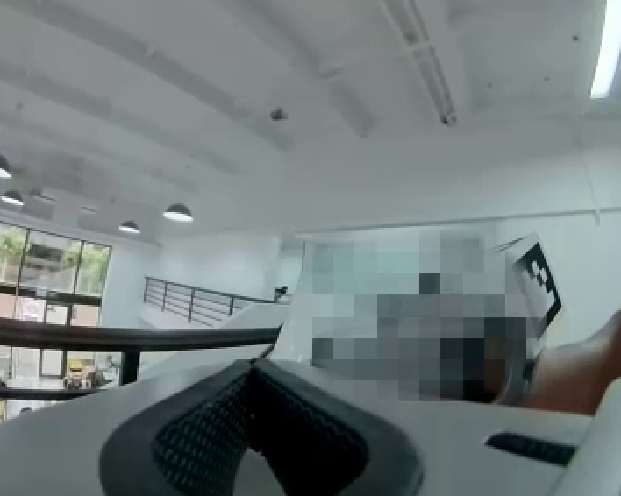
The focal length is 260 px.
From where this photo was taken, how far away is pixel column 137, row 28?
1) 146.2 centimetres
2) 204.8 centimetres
2

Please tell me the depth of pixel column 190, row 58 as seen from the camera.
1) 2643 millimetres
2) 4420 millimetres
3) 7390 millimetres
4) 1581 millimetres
1

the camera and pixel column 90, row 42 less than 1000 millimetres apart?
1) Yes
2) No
2

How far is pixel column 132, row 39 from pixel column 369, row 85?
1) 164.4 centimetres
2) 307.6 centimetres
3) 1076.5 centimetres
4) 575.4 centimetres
2

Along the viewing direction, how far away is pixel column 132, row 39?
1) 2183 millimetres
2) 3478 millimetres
1

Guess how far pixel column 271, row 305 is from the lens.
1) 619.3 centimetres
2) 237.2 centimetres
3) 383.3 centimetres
3

